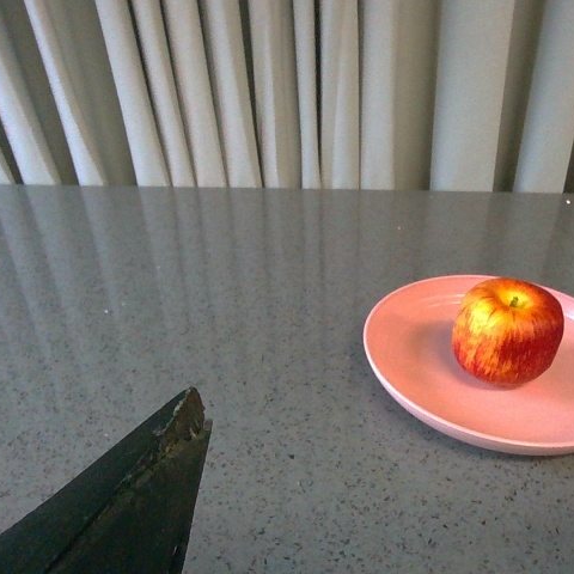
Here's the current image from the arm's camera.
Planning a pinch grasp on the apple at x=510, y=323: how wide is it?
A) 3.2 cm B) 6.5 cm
B)
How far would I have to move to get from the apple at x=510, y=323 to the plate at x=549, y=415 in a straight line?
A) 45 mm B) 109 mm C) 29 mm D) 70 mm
D)
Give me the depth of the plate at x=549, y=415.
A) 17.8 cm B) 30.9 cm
B)
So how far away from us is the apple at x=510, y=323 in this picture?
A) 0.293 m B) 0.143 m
A)
